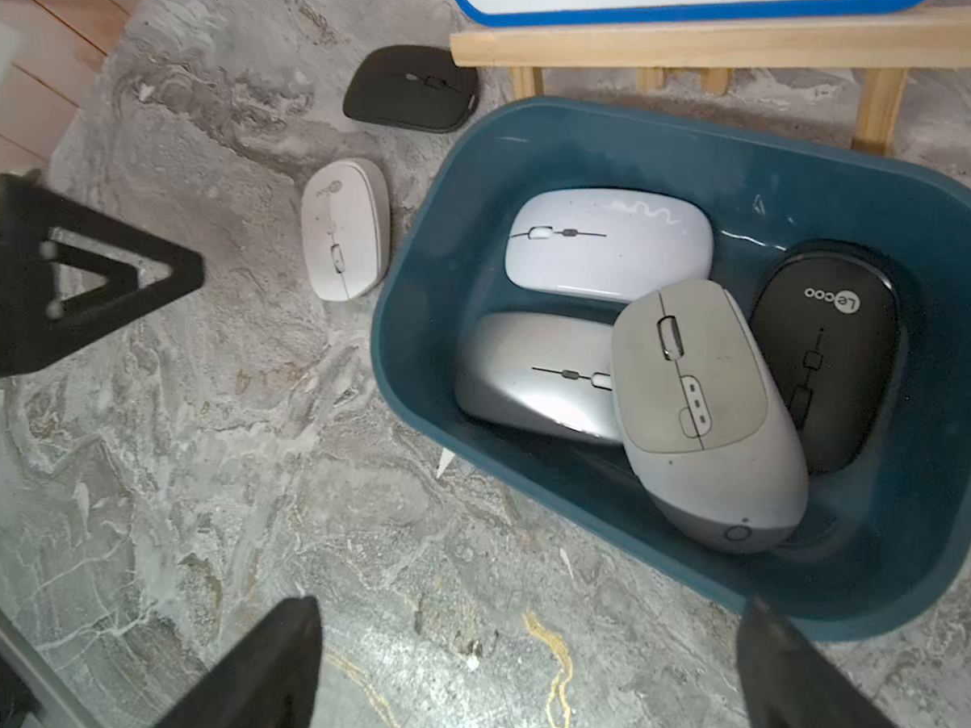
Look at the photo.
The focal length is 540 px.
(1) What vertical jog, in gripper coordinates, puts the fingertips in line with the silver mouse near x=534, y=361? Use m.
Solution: 0.05 down
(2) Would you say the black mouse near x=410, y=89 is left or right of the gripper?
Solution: left
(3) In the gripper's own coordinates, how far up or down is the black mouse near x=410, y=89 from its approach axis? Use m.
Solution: 0.05 up
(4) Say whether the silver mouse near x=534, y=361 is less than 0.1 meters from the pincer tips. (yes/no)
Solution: No
